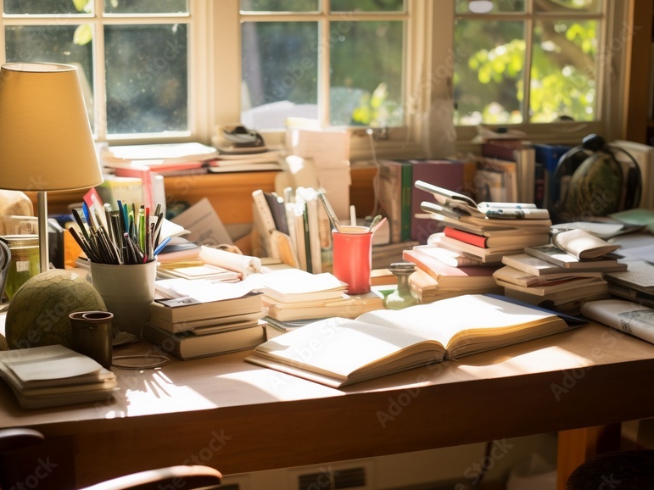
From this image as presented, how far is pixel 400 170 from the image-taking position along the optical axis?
2776mm

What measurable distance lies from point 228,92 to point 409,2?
691 mm

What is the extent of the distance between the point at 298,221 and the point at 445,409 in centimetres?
81

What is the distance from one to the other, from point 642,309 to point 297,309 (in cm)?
76

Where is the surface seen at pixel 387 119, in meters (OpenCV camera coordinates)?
(0.20, -0.42, 3.07)

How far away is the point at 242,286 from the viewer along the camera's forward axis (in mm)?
2041

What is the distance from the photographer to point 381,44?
9.89 feet

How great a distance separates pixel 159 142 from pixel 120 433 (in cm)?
136

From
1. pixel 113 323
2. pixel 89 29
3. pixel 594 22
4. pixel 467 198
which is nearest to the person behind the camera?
pixel 113 323

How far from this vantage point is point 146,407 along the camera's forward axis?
1534 mm

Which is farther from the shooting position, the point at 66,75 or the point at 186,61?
the point at 186,61

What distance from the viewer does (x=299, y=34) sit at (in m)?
2.90

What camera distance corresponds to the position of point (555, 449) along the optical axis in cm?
322

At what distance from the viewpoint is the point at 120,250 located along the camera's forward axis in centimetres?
190

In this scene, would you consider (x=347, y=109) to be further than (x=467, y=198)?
Yes

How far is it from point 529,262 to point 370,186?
2.96 ft

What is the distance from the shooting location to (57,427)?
4.80 feet

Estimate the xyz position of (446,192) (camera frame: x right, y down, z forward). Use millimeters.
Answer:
(298, -130, 2286)

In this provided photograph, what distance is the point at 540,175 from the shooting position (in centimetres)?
300

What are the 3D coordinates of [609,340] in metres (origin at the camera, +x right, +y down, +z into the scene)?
(0.59, 0.20, 1.92)

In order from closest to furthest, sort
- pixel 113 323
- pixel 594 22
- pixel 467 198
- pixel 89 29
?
1. pixel 113 323
2. pixel 467 198
3. pixel 89 29
4. pixel 594 22

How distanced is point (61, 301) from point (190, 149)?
1.05 metres

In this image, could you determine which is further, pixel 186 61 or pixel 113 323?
pixel 186 61
